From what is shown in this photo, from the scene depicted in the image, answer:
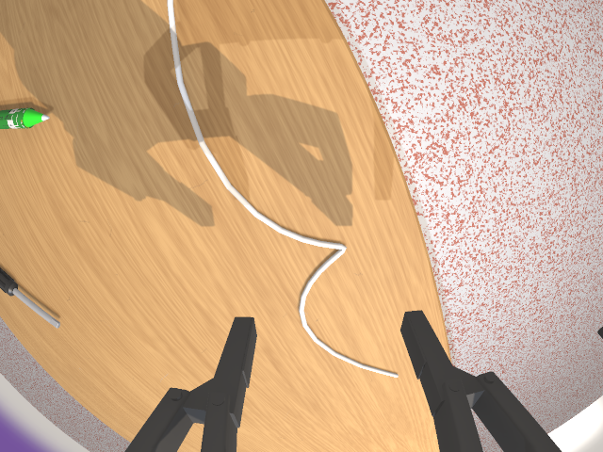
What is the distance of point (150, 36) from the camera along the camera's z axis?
0.120 meters

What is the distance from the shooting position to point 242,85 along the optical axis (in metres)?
0.133

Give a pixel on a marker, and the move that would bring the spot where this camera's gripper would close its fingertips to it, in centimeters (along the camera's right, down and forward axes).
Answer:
[21,119], offset (-20.6, -11.7, 0.2)

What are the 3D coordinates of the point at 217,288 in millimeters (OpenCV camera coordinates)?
(-57, 42, 184)

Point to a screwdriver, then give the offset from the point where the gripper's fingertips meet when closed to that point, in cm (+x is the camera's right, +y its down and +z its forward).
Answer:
(12, 289), offset (-32.1, 2.5, 7.1)

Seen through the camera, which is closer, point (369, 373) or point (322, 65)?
point (322, 65)

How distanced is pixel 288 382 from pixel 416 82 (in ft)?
2.717

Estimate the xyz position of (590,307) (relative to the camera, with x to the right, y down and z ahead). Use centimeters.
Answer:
(181.6, 51.3, 109.3)

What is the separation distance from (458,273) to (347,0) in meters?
1.015

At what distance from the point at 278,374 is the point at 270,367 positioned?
1.1 cm

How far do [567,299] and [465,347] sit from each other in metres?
0.692

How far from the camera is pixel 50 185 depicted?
15.6cm

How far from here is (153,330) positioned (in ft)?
0.673

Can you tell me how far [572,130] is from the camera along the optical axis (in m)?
0.724

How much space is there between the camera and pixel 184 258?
17.5cm

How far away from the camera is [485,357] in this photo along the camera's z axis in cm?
120.0

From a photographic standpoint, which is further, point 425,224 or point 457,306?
point 457,306

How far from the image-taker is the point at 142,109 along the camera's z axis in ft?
0.450

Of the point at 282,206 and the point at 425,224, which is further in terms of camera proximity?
the point at 425,224
